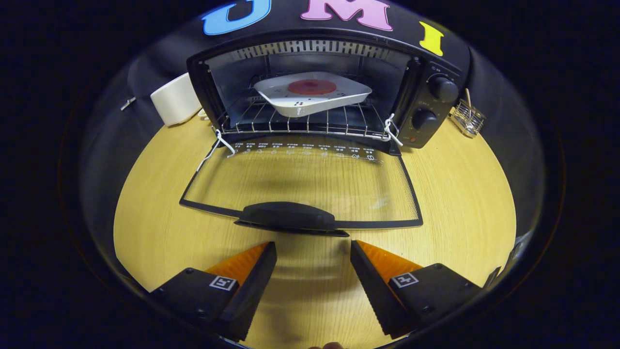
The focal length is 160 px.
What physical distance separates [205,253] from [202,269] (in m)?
0.027

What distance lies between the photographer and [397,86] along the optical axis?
0.141 m

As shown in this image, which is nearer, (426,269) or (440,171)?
(426,269)

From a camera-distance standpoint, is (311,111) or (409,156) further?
(409,156)

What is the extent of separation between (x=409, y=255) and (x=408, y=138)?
184mm

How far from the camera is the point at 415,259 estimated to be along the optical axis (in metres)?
0.139

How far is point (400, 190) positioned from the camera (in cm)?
19.5

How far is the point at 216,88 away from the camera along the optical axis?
142 millimetres

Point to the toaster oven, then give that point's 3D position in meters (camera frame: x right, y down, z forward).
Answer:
(431,104), at (0.145, -0.108, 0.133)

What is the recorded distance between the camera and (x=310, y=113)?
0.549 ft

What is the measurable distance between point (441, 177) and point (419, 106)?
0.146m

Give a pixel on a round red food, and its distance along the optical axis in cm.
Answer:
(312, 87), 20.1 cm

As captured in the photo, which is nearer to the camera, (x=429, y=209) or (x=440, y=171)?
(x=429, y=209)

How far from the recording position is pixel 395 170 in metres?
0.214

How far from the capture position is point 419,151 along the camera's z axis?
0.240 m

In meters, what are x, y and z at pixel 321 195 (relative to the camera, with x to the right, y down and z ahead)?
(0.009, 0.020, 0.188)

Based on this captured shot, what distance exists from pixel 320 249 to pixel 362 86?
0.258 meters

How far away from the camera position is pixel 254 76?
24.2 cm

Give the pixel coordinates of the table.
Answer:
(460, 194)

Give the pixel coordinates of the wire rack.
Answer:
(300, 121)

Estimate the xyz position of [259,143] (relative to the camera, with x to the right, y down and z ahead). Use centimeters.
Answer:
(-8.9, -7.0, 24.1)

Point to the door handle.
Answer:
[288, 217]
